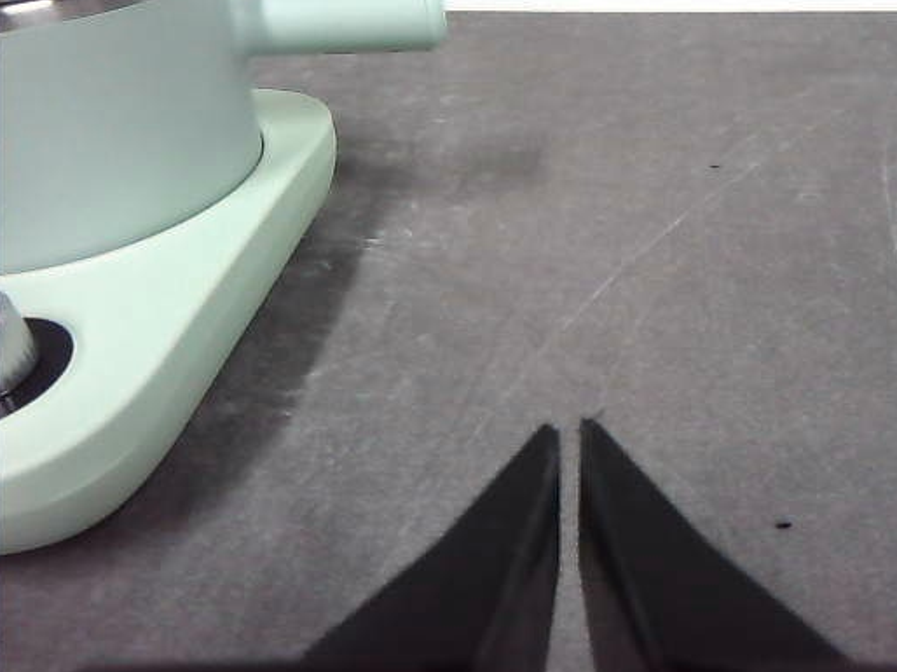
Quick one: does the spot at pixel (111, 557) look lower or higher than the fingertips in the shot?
lower
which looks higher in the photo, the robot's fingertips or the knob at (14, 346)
the knob at (14, 346)
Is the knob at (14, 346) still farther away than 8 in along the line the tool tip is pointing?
no
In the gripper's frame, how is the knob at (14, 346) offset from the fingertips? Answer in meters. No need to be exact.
0.15 m left, 0.03 m down, 0.09 m forward
